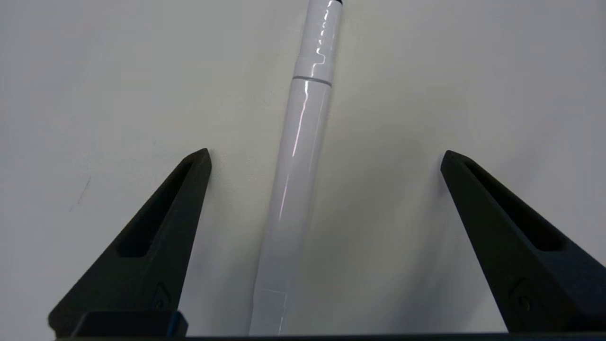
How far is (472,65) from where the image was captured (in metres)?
0.134

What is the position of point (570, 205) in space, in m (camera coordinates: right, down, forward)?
(0.118, 0.014, 0.136)

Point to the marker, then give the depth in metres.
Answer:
(296, 180), 0.131 metres

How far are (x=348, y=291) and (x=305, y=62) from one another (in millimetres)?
100

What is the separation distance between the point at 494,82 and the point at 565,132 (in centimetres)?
3.9

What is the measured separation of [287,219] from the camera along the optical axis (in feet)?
0.432

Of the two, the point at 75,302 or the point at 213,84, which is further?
the point at 213,84

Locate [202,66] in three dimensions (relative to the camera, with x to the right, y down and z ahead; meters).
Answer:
(-0.045, -0.046, 0.130)

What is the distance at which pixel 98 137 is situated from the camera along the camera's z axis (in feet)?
0.423

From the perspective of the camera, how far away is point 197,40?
0.130 metres

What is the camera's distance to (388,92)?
133 mm

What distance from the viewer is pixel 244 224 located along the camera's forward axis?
5.18 inches

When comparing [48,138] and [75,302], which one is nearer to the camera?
[75,302]

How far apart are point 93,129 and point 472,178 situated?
0.150 meters

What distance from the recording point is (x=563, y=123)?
0.444 feet

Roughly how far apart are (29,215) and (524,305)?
0.595 ft

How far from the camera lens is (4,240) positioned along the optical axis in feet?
0.421
